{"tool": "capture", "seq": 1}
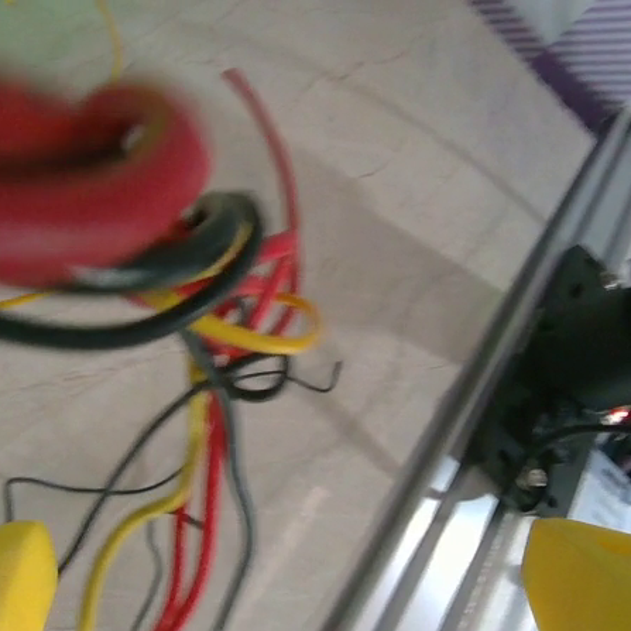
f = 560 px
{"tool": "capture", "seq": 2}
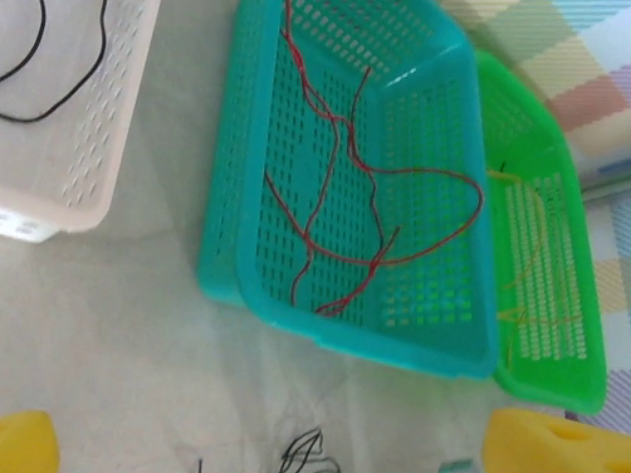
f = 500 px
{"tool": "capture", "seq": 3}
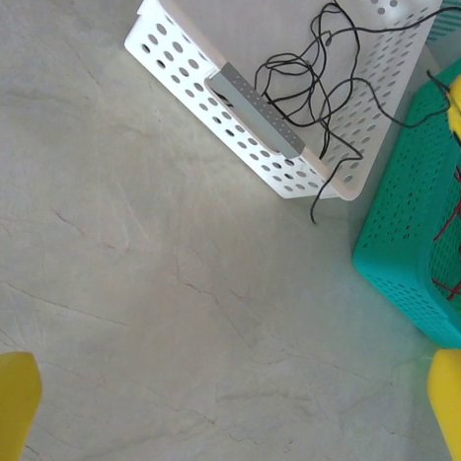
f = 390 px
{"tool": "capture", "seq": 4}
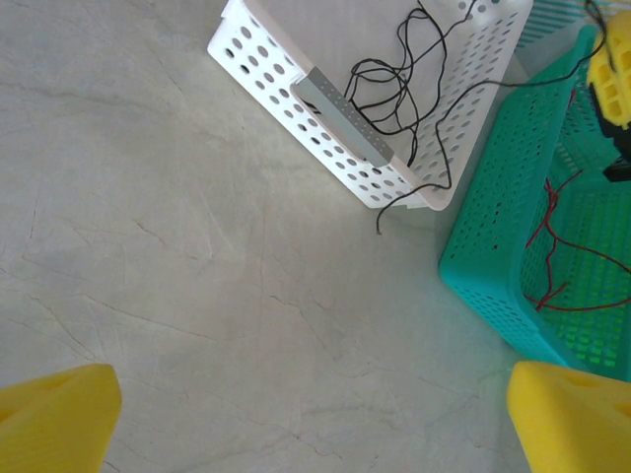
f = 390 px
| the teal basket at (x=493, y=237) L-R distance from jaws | 16.7 cm right. |
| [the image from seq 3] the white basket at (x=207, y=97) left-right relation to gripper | Left. |
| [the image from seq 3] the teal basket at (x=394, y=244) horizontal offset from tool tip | 15.2 cm right. |
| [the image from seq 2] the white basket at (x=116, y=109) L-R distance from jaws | 7.9 cm left. |
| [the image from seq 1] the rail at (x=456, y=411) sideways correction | 9.5 cm right. |
